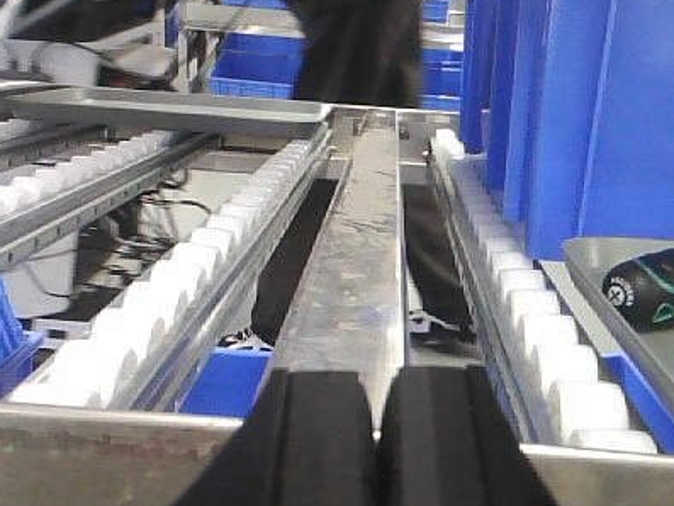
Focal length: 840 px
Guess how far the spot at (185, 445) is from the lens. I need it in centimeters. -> 17.6
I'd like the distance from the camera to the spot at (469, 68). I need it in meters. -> 0.737
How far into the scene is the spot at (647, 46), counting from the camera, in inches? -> 16.1
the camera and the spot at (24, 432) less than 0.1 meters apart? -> no
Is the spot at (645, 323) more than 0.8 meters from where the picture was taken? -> no
